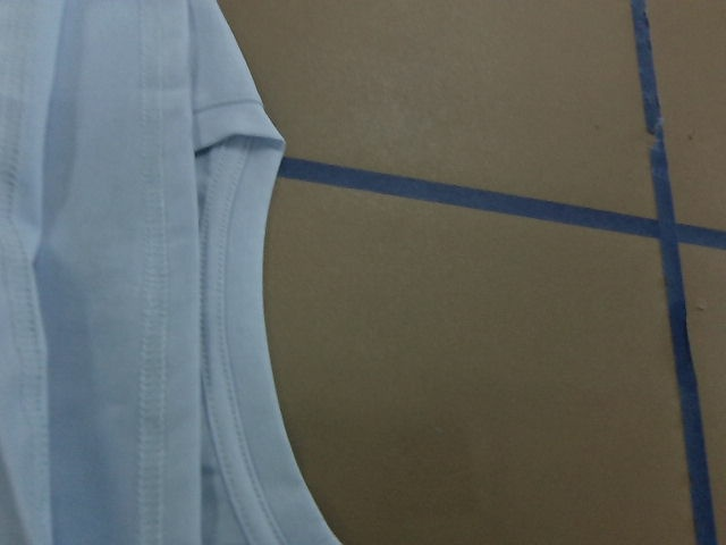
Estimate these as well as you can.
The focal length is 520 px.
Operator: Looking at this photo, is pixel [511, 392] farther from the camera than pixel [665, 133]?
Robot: No
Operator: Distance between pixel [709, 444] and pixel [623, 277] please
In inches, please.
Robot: ~3.1 in
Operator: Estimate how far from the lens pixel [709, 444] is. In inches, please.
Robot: ~8.9 in
